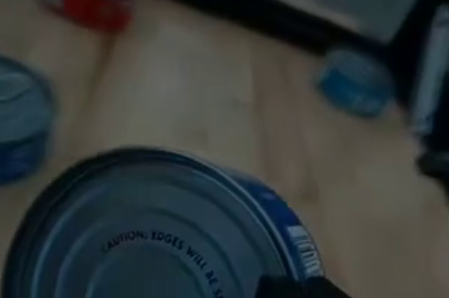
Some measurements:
Planning a pinch grasp on the blue tin near [355, 84]: how wide is it, in mm? Just the number.
78
